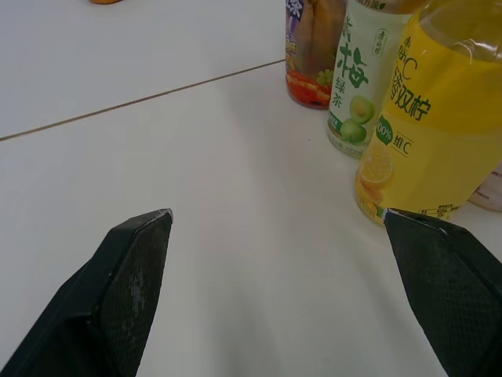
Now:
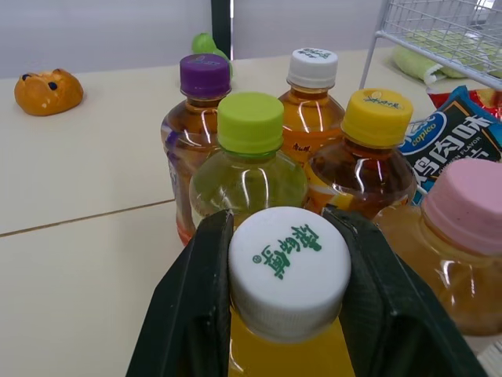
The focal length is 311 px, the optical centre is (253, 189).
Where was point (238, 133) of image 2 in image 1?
out of view
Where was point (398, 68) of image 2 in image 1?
out of view
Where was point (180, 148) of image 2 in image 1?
out of view
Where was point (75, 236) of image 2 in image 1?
[187, 101]
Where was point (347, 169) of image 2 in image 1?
out of view
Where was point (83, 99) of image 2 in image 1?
out of view
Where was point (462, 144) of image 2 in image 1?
out of view
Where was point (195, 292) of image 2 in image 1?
on the gripper
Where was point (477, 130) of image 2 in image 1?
out of view
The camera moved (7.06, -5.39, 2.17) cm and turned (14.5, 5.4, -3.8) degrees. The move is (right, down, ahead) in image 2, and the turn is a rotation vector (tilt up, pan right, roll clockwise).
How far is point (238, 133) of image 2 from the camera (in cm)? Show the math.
Match in image 1: out of view, so can't triangulate
Estimated depth ≈ 13.1 cm
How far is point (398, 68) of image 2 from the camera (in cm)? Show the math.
Match in image 1: out of view, so can't triangulate
Estimated depth ≈ 63.0 cm
